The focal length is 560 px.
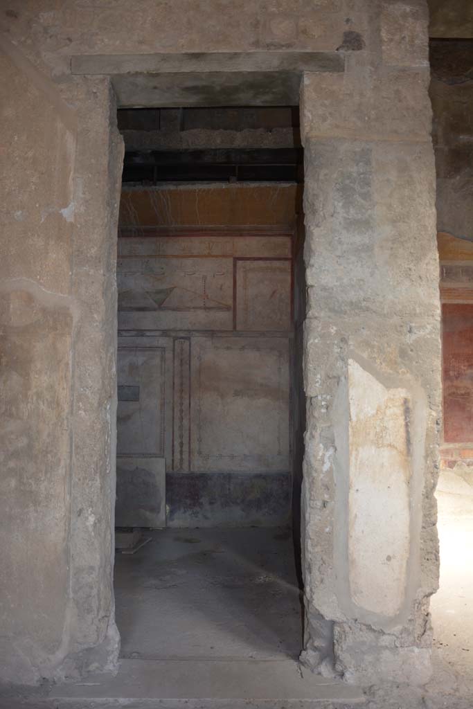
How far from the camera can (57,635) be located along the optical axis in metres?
2.25

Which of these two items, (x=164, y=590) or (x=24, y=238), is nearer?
(x=24, y=238)

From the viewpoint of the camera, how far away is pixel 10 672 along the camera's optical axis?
7.32 ft

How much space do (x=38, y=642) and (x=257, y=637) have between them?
101 cm

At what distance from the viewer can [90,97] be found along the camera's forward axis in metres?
2.38

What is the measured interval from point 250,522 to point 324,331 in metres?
3.14

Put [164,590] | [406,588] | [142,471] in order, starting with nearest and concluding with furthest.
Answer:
[406,588] → [164,590] → [142,471]

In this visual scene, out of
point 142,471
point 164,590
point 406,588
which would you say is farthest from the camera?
point 142,471

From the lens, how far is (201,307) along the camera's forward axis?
5.07 metres

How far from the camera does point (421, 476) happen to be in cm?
224

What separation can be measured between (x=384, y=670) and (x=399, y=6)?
270 centimetres

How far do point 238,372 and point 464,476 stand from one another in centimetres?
227

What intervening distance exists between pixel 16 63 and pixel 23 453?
1.64 m

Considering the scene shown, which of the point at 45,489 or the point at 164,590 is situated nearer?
the point at 45,489

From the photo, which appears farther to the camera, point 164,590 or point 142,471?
point 142,471

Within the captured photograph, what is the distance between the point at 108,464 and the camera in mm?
2371

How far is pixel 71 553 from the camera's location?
7.50ft

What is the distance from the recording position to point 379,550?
2.23 metres

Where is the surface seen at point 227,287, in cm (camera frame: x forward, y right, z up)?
(506, -8, 60)

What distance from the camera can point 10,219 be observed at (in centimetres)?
235

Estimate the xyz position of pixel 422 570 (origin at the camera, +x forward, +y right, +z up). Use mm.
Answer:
(2219, 737, -853)

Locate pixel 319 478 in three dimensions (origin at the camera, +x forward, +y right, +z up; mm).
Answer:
(2268, 336, -500)

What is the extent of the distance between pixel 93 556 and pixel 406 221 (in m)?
1.87
